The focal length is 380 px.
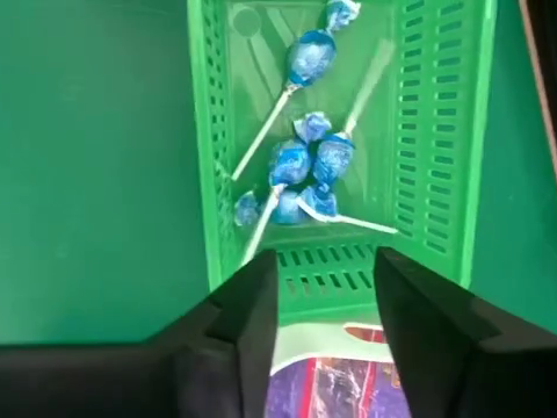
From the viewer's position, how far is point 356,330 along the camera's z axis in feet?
0.522

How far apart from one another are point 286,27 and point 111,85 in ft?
0.284

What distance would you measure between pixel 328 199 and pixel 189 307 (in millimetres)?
96

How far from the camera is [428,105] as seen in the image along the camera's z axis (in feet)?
0.571

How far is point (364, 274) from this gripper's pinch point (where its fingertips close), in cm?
7.6

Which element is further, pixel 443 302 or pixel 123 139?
pixel 123 139

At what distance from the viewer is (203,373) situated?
1.74 inches

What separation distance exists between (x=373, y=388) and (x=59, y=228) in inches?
6.75

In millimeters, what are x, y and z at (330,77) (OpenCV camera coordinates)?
(26, -66, 190)

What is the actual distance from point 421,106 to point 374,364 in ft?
0.412

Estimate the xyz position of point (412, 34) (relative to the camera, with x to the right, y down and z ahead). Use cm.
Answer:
(6.4, -8.3, 17.8)

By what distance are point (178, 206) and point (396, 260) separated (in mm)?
130

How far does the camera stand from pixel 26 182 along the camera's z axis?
18.0 cm

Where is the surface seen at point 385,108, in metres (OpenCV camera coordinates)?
(0.056, -0.052, 0.196)

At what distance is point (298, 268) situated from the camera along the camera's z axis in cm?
18.3

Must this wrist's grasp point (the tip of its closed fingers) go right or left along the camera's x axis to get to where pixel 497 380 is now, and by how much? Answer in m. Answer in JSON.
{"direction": "right", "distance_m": 0.018}

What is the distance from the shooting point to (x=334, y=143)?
18.2cm

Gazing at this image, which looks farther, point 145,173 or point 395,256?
point 145,173

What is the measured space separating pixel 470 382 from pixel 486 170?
0.629 ft

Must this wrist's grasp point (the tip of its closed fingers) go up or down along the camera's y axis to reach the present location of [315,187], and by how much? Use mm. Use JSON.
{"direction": "up", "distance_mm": 29}

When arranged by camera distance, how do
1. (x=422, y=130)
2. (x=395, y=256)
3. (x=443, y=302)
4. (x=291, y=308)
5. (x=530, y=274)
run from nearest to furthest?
(x=443, y=302) → (x=395, y=256) → (x=291, y=308) → (x=422, y=130) → (x=530, y=274)

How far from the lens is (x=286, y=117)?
0.191 meters

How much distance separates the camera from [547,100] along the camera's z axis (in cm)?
21.4

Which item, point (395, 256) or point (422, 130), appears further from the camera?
point (422, 130)

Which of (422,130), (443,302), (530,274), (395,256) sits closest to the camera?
(443,302)

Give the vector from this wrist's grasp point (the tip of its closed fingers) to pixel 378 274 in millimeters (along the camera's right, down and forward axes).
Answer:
(13, -1, -10)

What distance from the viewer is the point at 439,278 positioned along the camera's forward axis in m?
0.083
